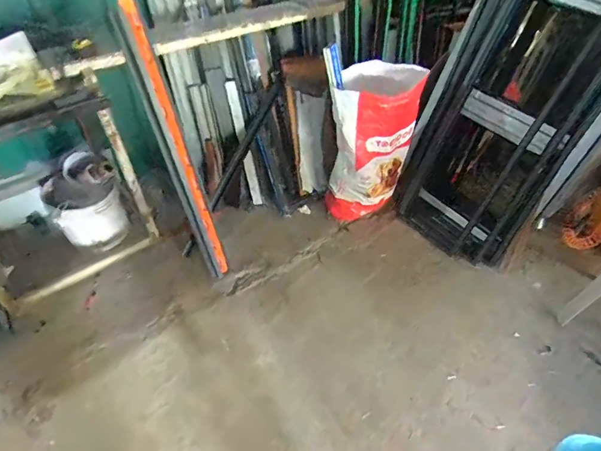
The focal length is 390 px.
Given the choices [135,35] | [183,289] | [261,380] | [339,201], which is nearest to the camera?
[135,35]

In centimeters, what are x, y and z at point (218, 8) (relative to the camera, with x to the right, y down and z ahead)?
(-37.5, -100.2, 180.3)

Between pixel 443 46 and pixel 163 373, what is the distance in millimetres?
2057

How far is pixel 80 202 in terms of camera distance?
5.340ft

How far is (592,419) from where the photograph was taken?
4.742ft

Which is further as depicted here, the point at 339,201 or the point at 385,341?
the point at 339,201

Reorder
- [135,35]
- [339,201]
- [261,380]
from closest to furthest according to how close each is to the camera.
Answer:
[135,35]
[261,380]
[339,201]

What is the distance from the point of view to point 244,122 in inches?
77.30

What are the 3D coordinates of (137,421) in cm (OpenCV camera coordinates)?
(-59.2, 71.6, 144.3)

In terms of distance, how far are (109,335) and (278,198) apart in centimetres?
103.8

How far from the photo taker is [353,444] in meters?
1.331

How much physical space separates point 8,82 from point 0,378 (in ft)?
3.689

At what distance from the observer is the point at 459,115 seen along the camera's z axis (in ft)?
6.391

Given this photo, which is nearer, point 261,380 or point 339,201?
point 261,380

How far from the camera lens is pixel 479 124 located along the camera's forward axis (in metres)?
1.898

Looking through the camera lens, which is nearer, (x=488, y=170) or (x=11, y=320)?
(x=11, y=320)

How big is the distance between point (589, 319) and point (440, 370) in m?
0.696

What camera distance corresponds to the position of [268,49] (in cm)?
188.9

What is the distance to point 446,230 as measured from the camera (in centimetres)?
203.9

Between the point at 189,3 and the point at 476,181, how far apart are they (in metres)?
1.734

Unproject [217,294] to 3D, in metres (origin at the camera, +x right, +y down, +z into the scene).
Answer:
(-0.371, 0.312, 1.758)

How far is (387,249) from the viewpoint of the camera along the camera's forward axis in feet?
6.275

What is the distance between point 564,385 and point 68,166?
7.116 feet
